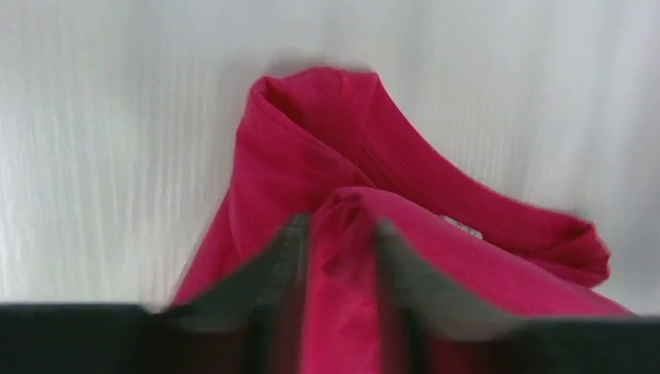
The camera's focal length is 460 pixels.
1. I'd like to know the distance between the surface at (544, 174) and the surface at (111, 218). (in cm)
Around 24.1 centimeters.
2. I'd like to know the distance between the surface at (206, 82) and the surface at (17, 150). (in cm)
Around 8.2 centimeters.
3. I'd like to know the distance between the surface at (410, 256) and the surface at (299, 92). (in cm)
Around 12.5 centimeters.
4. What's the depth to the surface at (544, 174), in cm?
Somewhere near 27.6 centimeters.
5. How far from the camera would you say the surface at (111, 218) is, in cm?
About 20.8 centimeters from the camera.
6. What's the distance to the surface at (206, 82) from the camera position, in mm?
203 millimeters from the camera.
